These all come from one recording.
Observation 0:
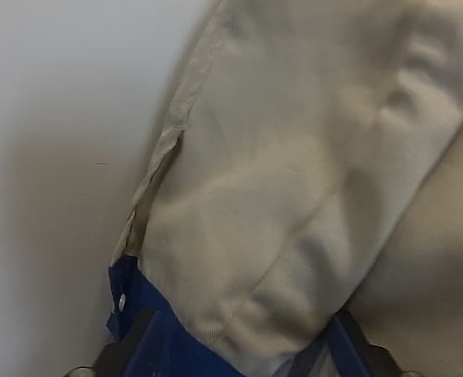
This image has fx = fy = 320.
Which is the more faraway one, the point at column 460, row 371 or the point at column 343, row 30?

the point at column 343, row 30

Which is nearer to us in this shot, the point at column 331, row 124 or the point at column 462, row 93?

the point at column 462, row 93

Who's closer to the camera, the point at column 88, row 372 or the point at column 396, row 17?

the point at column 88, row 372

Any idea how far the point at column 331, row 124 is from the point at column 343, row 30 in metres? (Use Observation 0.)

roughly 0.048 metres

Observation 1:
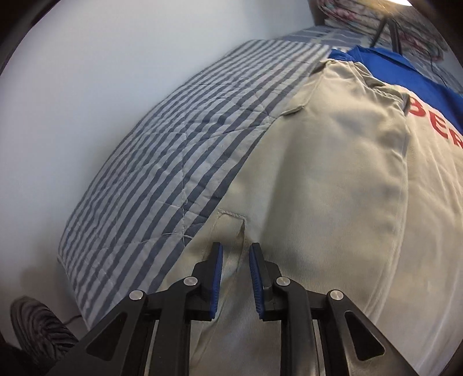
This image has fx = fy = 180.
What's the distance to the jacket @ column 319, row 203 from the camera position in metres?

roughly 0.116 metres

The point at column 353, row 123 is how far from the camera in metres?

roughly 0.131 metres

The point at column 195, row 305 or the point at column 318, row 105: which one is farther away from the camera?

the point at column 318, row 105

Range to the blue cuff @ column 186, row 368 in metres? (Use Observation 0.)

roughly 0.111 metres

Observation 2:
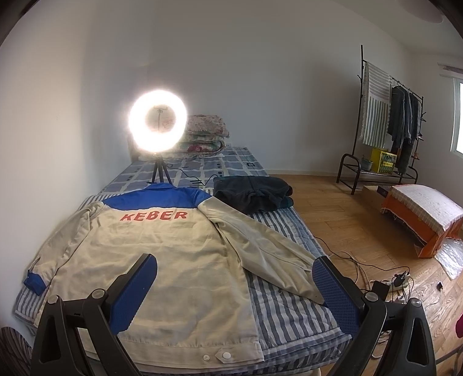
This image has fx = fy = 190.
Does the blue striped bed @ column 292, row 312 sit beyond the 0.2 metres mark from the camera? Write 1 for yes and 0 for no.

1

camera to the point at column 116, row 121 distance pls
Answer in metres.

roughly 0.949 metres

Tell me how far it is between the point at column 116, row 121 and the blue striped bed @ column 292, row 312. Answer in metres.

roughly 1.236 metres

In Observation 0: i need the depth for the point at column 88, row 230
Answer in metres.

roughly 0.198 metres

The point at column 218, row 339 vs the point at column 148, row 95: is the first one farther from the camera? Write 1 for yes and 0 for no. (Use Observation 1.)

0

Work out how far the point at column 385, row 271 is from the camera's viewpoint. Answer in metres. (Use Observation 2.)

roughly 0.681 metres

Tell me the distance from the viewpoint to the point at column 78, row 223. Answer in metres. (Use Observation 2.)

roughly 0.440 metres

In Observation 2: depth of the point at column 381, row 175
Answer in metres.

roughly 1.641 metres

